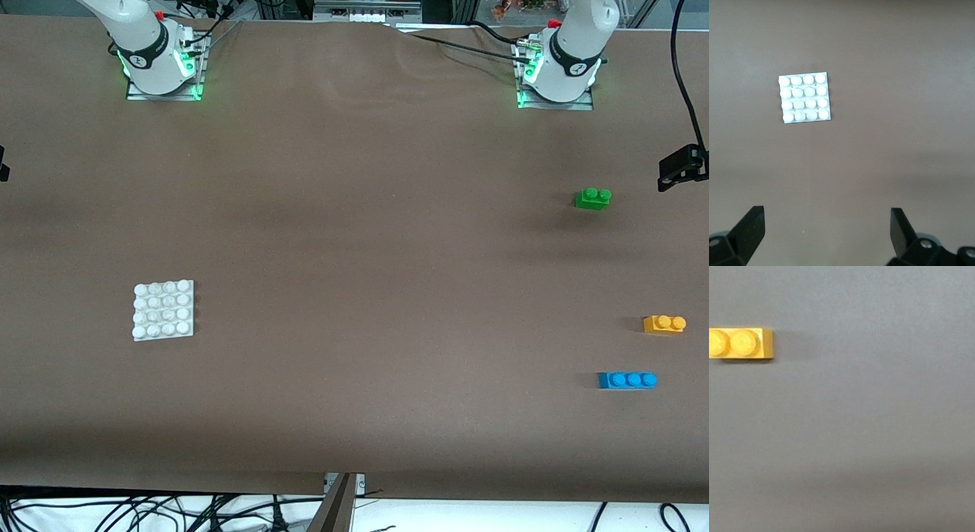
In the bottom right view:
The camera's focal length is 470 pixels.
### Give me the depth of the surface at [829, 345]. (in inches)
about 21.3 inches

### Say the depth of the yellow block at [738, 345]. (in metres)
about 0.505 metres

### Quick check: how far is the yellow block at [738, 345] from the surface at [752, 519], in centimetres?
about 20.9 centimetres

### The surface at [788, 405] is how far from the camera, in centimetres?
about 55.2 centimetres

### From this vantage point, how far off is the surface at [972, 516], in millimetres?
about 531 millimetres

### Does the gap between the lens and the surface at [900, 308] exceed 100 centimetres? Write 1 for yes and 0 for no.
0

